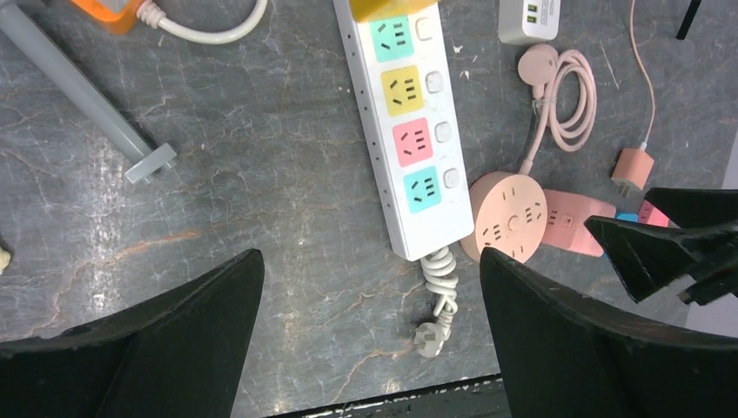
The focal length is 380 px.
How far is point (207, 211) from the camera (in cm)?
28.0
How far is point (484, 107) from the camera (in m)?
0.38
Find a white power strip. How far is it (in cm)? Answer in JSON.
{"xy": [395, 48], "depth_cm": 29.0}
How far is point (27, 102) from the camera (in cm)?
22.3
